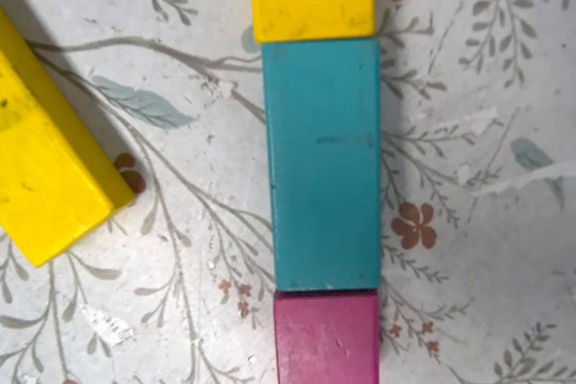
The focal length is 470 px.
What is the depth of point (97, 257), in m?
0.14
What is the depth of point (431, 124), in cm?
13.2
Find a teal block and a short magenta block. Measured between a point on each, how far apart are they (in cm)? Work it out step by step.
Teal block: at (323, 78), depth ≈ 11.4 cm
Short magenta block: at (327, 325), depth ≈ 13.0 cm
Offset across the image ≈ 5.9 cm
Depth offset = 13.0 - 11.4 = 1.6 cm
Distance = sqrt(offset across the image^2 + depth offset^2) = sqrt(5.9^2 + 1.6^2) = 6.1 cm
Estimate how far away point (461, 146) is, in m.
0.13
